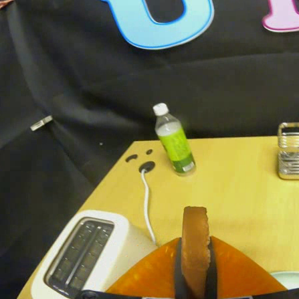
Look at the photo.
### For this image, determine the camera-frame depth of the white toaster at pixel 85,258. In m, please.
Approximately 0.247m

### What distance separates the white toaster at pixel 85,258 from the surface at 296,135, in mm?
Approximately 478mm

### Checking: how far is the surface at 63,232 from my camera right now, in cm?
Approximately 30.3cm

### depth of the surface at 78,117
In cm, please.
Approximately 87.6cm

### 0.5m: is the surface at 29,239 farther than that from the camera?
Yes

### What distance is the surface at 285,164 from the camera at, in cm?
Approximately 41.1cm

